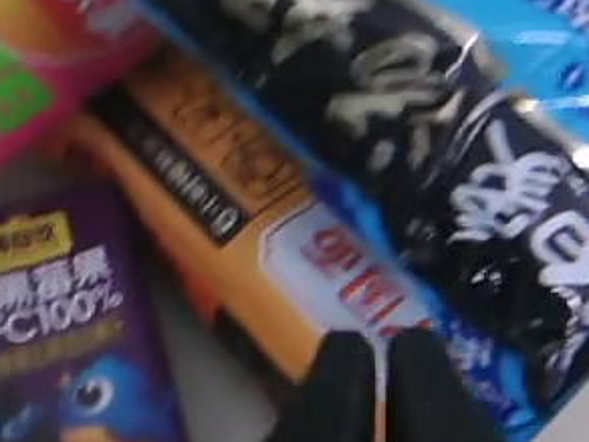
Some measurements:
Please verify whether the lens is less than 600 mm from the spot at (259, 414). yep
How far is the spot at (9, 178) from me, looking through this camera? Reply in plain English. The camera depth at the spot at (9, 178) is 293 mm.
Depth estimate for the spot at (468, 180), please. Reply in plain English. The estimated depth of the spot at (468, 180) from the camera is 198 mm.
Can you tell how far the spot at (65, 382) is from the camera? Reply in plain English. The estimated depth of the spot at (65, 382) from the camera is 243 mm.
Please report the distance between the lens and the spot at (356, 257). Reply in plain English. The spot at (356, 257) appears at a camera distance of 243 mm.
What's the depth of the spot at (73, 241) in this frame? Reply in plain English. The estimated depth of the spot at (73, 241) from the camera is 262 mm.
